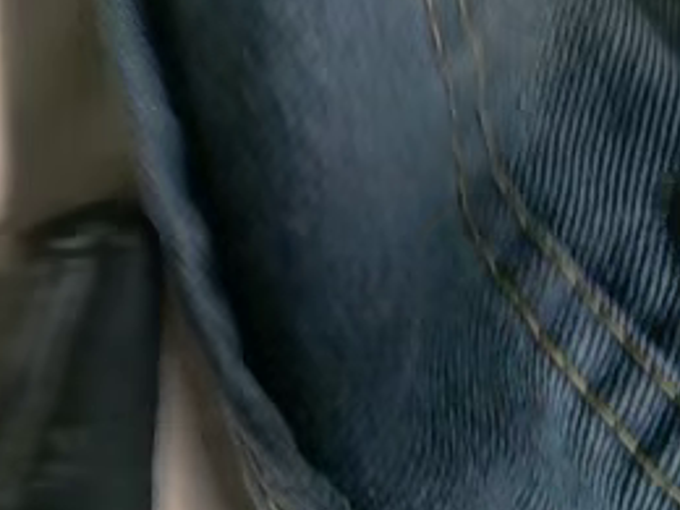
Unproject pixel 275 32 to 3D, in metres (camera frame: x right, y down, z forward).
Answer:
(-0.005, -0.019, 0.084)

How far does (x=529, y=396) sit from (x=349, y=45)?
0.045 meters

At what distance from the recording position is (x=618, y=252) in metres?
0.117

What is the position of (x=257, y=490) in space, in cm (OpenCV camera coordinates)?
(-0.8, 2.1, 9.6)

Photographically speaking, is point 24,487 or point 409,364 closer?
point 24,487

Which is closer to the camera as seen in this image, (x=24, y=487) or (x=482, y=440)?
(x=24, y=487)

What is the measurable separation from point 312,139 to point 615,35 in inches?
2.16

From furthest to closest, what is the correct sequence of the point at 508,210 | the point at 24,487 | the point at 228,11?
the point at 508,210 > the point at 228,11 > the point at 24,487

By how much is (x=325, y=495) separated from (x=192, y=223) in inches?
1.08

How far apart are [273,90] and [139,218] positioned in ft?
0.052

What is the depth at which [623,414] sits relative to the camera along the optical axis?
117mm

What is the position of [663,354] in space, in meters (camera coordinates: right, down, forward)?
(0.036, 0.011, 0.116)

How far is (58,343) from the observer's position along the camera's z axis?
72 millimetres

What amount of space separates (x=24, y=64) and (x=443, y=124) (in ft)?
0.142

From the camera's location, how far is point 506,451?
0.110 meters

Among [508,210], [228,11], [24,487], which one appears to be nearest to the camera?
[24,487]

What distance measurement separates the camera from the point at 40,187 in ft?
0.281

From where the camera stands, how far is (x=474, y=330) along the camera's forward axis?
0.108 meters

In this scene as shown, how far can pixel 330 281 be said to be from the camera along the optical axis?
3.65 inches

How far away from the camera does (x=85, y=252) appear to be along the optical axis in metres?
0.081

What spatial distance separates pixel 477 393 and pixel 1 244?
0.051 metres

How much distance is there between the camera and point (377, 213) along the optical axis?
9.6 centimetres
